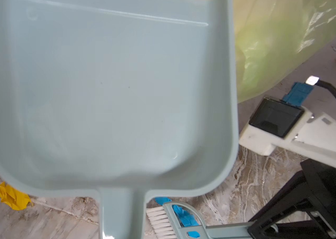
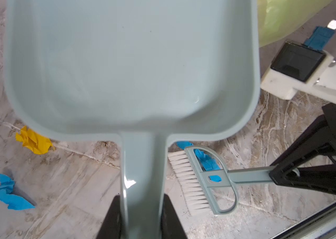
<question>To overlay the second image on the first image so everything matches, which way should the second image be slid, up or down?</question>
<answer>down</answer>
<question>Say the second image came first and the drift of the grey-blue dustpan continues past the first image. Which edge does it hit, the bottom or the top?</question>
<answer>the bottom</answer>
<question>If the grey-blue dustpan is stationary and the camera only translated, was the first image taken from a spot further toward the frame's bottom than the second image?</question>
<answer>no</answer>
